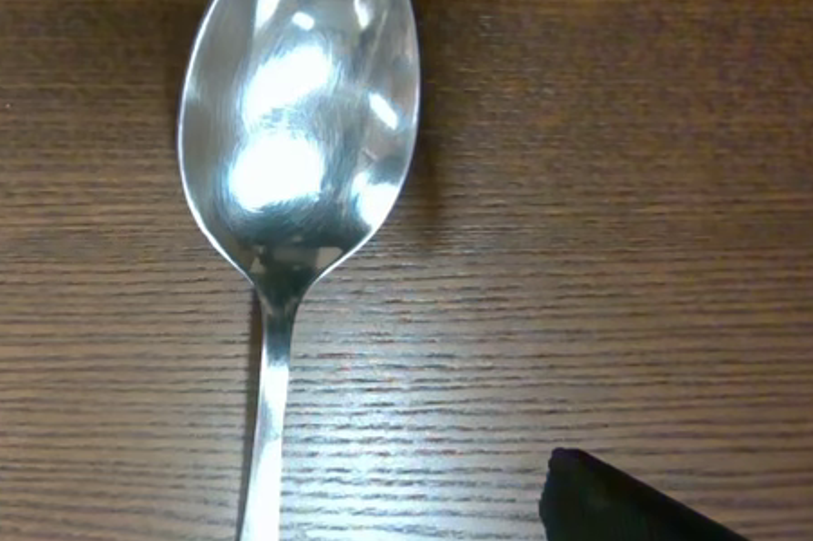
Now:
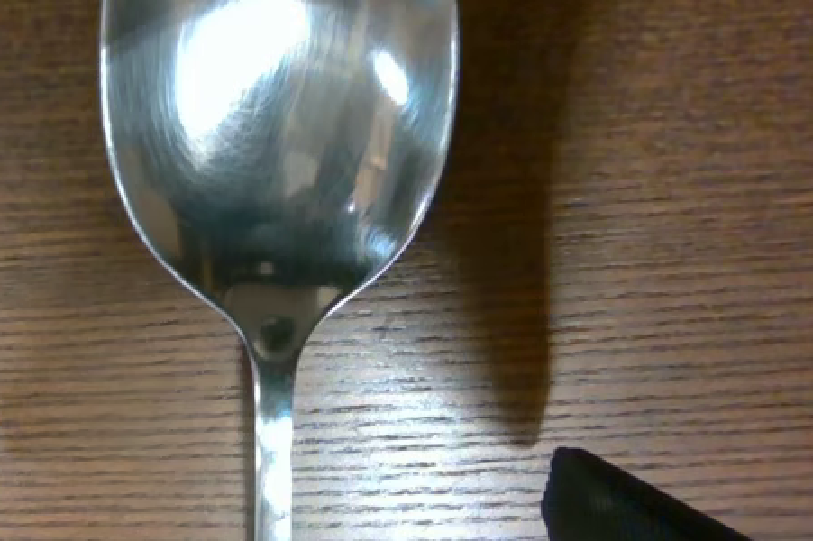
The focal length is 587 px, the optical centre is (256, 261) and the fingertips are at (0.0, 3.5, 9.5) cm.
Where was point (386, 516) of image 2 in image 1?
[354, 447]
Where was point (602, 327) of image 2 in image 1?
[518, 298]
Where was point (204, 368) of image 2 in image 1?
[223, 318]
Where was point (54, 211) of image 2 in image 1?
[123, 189]
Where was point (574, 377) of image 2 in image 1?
[497, 337]
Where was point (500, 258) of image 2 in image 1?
[445, 242]
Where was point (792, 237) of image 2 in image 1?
[646, 236]
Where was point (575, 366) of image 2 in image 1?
[498, 328]
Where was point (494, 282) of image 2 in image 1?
[441, 259]
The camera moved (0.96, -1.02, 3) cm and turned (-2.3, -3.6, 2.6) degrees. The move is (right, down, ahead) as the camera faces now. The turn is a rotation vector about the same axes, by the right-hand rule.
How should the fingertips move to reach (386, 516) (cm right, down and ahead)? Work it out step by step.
In image 1: (354, 447)
Lens distortion: small
Without the rotation = (354, 447) rotated by (2.3, 3.6, -2.6) degrees = (399, 418)
Parallax in y = 418 - 516 = -98 px
Pixels from centre = 418 - 261 = 157 px
Depth = (focal length · move down - pixels from centre · move ahead) / parallax = (587 · (-1.02) - 157 · 3) / (-98) = (-598.74 - 471) / (-98) = -1069.74 / (-98) = 10.9 cm
Right of the camera = (x - centre x) · depth / focal length = (386 - 256) · 10.9 / 587 = 2.4 cm
Down from the camera = (y - centre y) · depth / focal length = (516 - 261) · 10.9 / 587 = 4.7 cm
From the fingertips = (right, down, depth) - fingertips = (2.4, 4.7, 10.9) - (0.0, 3.5, 9.5) = (2.4, 1.2, 1.4) cm
Between the fingers? maybe
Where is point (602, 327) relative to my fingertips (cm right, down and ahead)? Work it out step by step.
In image 1: (518, 298)
Lens distortion: small
Without the rotation = (518, 298) rotated by (2.3, 3.6, -2.6) degrees = (564, 262)
Parallax in y = 262 - 327 = -65 px
Pixels from centre = 262 - 261 = 1 px
Depth = (focal length · move down - pixels from centre · move ahead) / parallax = (587 · (-1.02) - 1 · 3) / (-65) = (-598.74 - 3) / (-65) = -601.74 / (-65) = 9.3 cm
Right of the camera = (x - centre x) · depth / focal length = (602 - 256) · 9.3 / 587 = 5.5 cm
Down from the camera = (y - centre y) · depth / focal length = (327 - 261) · 9.3 / 587 = 1.0 cm
From the fingertips = (right, down, depth) - fingertips = (5.5, 1.0, 9.3) - (0.0, 3.5, 9.5) = (5.5, -2.5, -0.2) cm
Between the fingers? no
